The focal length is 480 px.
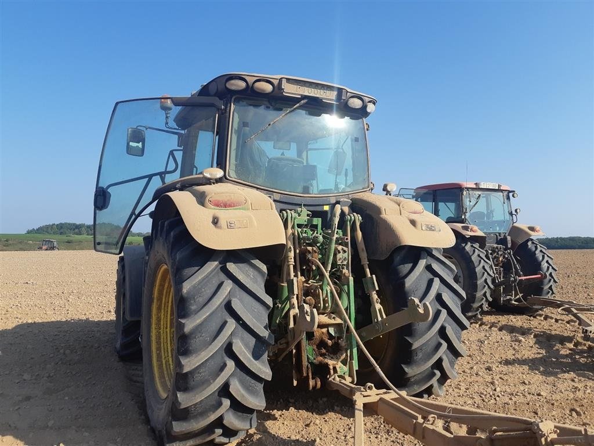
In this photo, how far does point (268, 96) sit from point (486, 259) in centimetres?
541

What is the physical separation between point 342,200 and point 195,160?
4.40 feet

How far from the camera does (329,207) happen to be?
12.2 feet

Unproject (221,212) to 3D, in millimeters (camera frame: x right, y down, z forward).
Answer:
(-429, -61, 2729)

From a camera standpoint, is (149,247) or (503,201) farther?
(503,201)

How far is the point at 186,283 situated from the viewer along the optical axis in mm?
2541

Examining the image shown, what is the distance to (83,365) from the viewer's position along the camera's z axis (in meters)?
4.54

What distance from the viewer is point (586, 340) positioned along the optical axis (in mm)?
5762

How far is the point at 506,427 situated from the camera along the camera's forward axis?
192 cm

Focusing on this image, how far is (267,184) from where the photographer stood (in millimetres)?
3646

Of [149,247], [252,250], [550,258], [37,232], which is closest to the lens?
[252,250]

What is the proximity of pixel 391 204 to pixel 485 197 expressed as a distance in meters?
6.71

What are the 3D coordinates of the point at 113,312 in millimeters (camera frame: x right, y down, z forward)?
(-2973, 1447, 7828)

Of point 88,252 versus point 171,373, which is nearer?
point 171,373

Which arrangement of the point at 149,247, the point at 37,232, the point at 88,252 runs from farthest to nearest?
1. the point at 37,232
2. the point at 88,252
3. the point at 149,247

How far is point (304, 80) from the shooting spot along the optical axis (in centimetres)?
375

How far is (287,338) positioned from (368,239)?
3.08ft

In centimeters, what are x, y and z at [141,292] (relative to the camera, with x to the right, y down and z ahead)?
(-135, 60, 418)

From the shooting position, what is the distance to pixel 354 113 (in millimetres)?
4109

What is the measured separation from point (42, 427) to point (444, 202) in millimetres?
8063

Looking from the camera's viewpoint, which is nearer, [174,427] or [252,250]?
[174,427]

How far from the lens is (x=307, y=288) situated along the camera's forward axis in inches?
123

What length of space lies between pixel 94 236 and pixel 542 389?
4.37 meters
